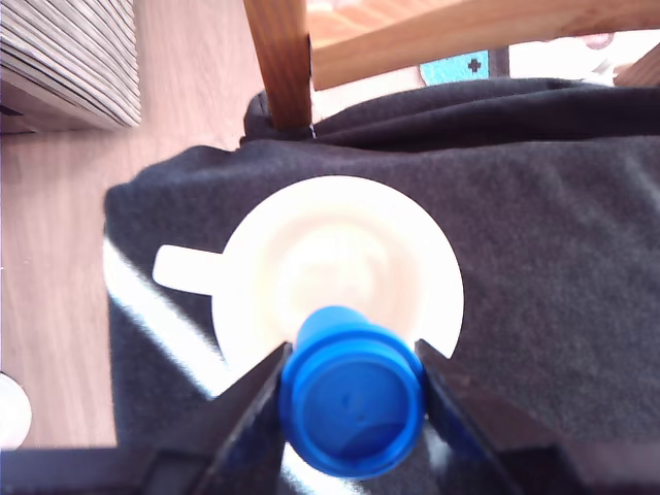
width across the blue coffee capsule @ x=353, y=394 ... 3 cm
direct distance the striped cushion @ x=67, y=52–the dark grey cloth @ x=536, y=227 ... 60 cm
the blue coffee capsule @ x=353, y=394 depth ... 10 cm
